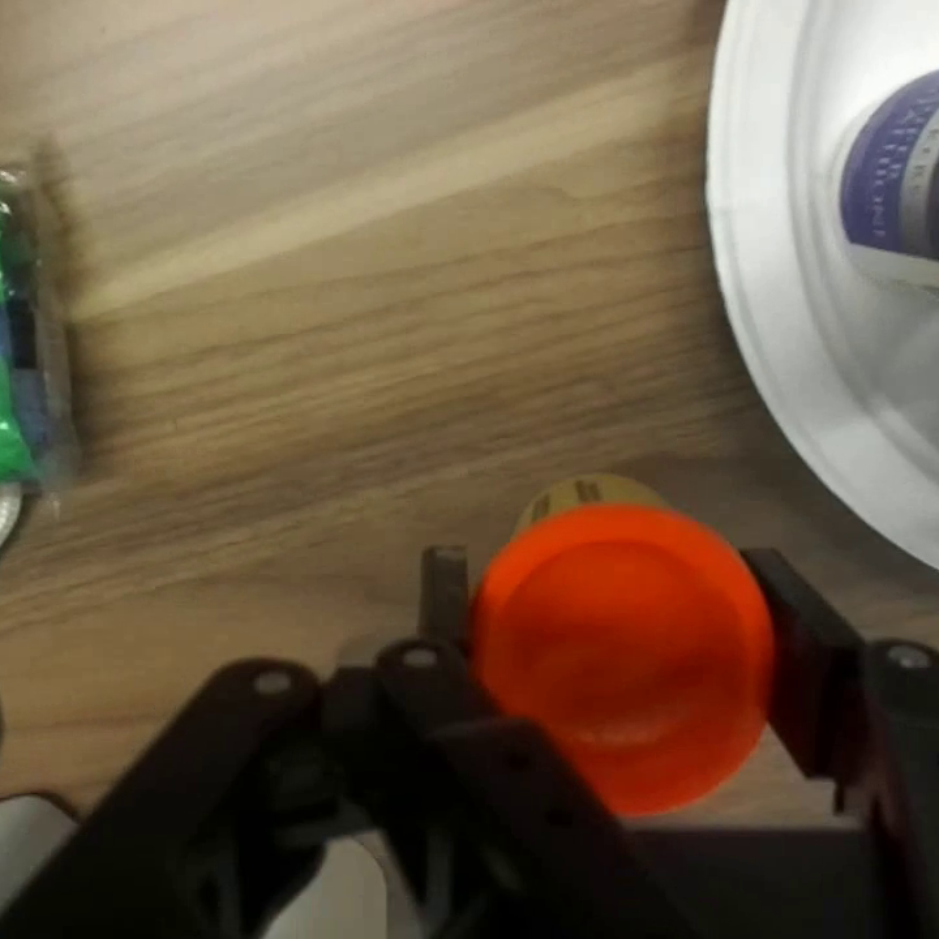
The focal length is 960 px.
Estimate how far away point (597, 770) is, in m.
0.154
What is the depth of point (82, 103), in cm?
22.3
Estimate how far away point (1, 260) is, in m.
0.214
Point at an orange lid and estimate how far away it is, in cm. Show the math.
Position in the image: (620, 608)
Opposite edges: (517, 536), (751, 750)
Apparent size = √((751 − 517)² + (750 − 536)²) = 317 px
Real size ≈ 4.9 cm
Distance from the camera = focal length × real size ÷ apparent size = 960 × 4.9 ÷ 317 = 14.8 cm
